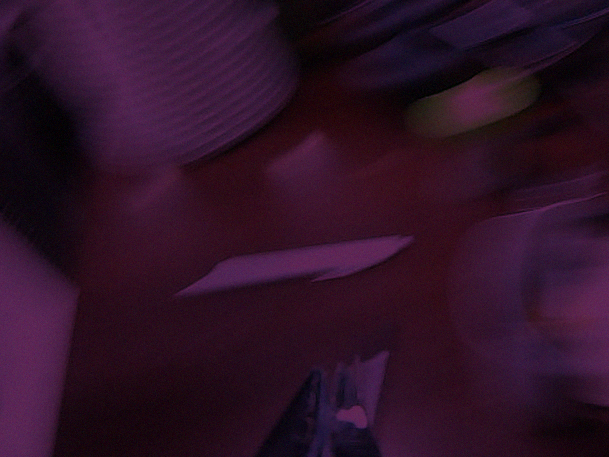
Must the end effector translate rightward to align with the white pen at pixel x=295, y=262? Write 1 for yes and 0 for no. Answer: 0
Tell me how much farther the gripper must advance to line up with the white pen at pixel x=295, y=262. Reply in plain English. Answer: Along the gripper's pointing direction, the white pen at pixel x=295, y=262 lies ahead of the fingertips by 0.268 meters.
